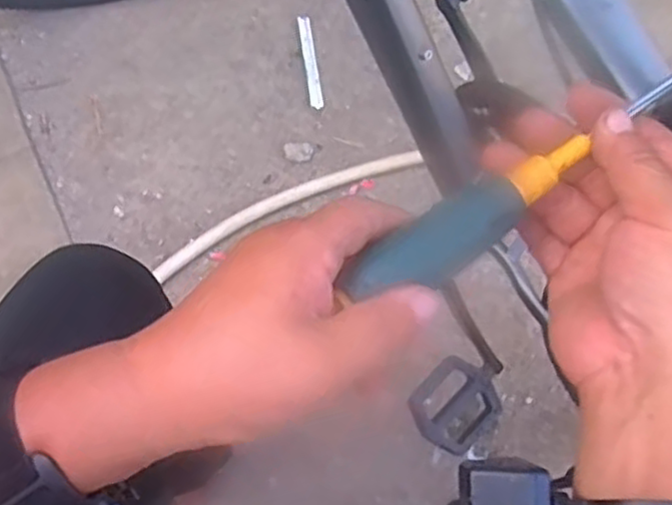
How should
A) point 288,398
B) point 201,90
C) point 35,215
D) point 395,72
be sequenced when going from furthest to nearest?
point 201,90 → point 35,215 → point 395,72 → point 288,398

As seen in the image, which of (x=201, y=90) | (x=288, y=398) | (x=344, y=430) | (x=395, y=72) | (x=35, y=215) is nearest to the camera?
(x=288, y=398)

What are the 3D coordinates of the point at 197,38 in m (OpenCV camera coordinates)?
(-0.215, -0.332, 1.066)

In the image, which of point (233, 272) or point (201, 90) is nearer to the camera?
point (233, 272)

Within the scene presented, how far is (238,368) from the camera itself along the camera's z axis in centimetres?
25.8

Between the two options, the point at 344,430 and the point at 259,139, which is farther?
the point at 259,139

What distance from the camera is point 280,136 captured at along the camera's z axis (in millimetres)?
1029

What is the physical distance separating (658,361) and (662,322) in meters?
0.015

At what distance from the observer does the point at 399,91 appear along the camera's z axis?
592mm

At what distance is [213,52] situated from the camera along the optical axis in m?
1.058

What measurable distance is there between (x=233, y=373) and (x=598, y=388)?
147 millimetres

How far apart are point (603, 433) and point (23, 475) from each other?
0.222m

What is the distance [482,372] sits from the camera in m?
0.738

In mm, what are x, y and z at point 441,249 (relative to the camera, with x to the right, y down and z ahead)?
(45, -1, 300)

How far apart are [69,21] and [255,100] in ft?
1.050

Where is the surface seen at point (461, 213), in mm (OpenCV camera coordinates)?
(54, -17, 304)

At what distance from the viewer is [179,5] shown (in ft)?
3.553

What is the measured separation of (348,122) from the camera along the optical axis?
3.438 feet

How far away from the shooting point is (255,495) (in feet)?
2.717

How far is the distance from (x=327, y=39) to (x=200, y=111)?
240 millimetres

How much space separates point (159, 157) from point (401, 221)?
74.0 centimetres

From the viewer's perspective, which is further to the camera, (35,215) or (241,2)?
(241,2)

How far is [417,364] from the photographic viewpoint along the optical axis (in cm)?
84.9
